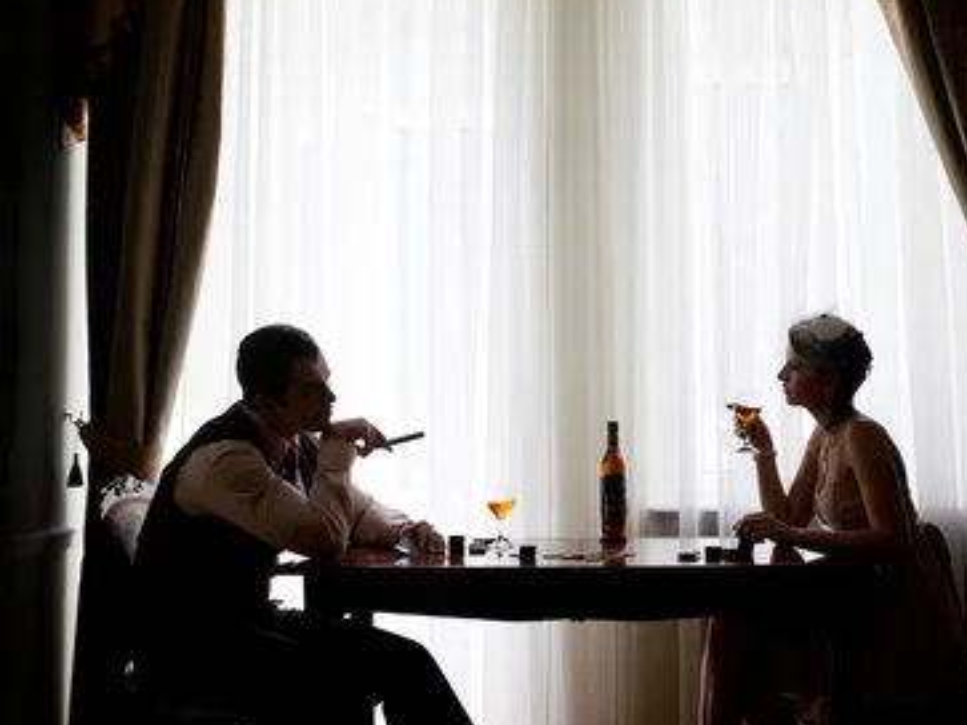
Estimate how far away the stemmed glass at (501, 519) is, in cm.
305.3
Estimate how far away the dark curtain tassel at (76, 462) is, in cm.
361.2
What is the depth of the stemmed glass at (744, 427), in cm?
327.0
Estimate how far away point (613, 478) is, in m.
3.205
